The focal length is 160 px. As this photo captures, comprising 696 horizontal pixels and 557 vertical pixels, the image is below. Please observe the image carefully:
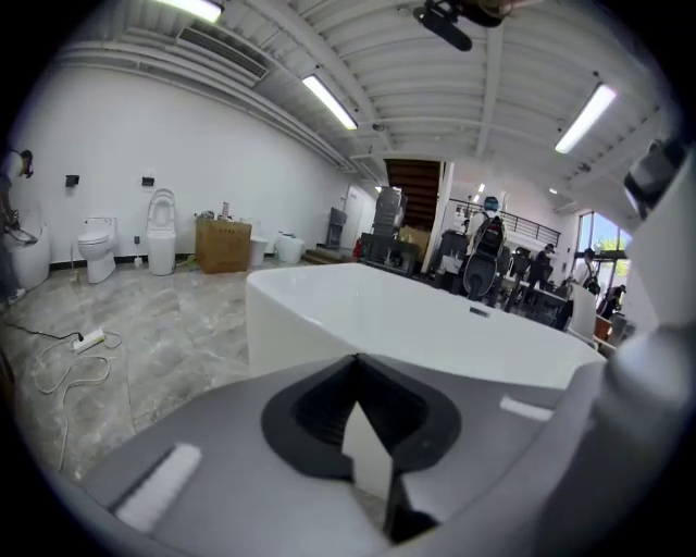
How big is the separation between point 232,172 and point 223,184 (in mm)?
239

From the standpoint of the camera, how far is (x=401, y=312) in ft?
2.715

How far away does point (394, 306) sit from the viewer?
2.776 feet

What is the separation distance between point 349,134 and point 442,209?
7.656ft

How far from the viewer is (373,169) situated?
3.897 metres

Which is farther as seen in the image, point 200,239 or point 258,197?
point 258,197

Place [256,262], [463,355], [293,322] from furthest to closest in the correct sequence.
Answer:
[256,262] → [463,355] → [293,322]

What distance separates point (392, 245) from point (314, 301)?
225.2 cm

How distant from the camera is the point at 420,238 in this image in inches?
110.55

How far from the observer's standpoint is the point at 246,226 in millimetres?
1825

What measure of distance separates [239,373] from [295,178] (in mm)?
3478

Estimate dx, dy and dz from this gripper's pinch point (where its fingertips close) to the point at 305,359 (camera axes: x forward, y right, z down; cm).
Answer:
(18.4, -9.8, 10.8)

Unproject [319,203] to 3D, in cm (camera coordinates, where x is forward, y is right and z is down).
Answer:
(378.4, -78.0, -181.1)

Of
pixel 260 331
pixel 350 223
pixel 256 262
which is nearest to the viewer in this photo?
pixel 260 331

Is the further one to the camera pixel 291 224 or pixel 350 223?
pixel 350 223

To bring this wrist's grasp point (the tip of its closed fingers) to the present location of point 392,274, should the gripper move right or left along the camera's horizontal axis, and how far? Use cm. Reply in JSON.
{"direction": "right", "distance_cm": 22.0}

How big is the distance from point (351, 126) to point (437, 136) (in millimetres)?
1497

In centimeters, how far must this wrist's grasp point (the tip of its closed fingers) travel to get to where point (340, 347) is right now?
14.5

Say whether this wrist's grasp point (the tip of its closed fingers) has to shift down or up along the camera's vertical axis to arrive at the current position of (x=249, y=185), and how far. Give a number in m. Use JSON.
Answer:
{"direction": "up", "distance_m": 1.596}

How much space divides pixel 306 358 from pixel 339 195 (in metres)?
4.753

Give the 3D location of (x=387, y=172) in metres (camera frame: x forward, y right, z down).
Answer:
(3.518, 0.892, -2.551)

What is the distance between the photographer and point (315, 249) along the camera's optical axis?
402.5cm

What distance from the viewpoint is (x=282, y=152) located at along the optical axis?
250.0 centimetres

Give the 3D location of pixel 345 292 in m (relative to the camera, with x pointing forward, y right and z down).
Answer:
(0.790, -0.027, 0.072)

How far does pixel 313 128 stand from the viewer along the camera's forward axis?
259.1 centimetres

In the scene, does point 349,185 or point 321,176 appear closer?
point 321,176

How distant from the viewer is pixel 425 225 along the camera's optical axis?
4.222 meters
